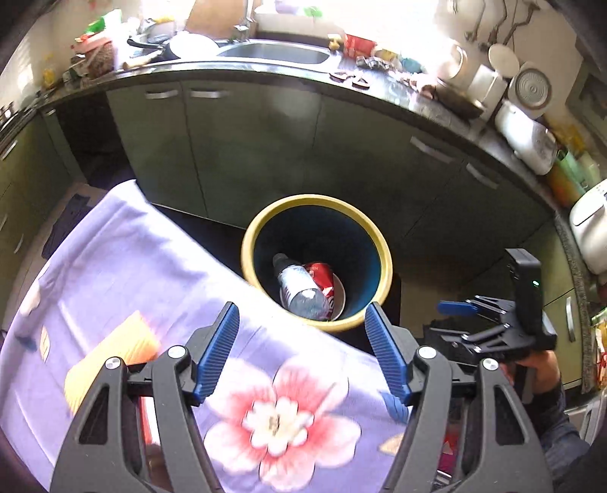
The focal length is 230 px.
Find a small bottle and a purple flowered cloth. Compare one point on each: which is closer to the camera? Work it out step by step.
Small bottle: at (304, 300), depth ≈ 34.4 cm
Purple flowered cloth: at (296, 415), depth ≈ 18.9 cm
Compare the depths: 18.9 < 34.4
Closer: purple flowered cloth
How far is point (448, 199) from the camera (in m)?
0.605
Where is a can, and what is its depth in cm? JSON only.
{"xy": [321, 272], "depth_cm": 44.1}
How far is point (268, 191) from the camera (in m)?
0.788
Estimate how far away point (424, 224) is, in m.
0.725
